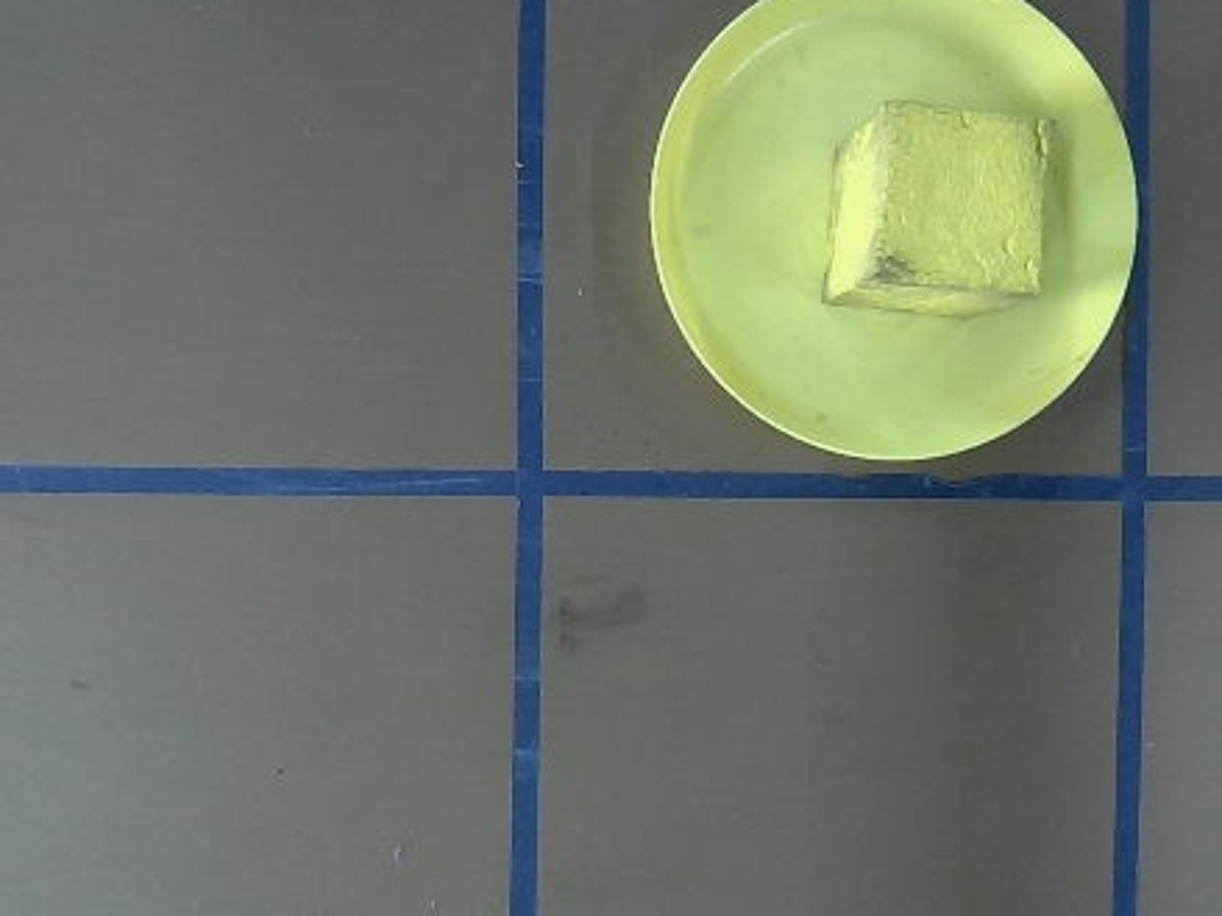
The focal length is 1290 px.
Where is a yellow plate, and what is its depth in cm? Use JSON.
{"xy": [886, 385], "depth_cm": 49.2}
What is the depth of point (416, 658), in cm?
48.7
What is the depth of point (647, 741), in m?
0.493
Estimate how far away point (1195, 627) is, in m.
0.507
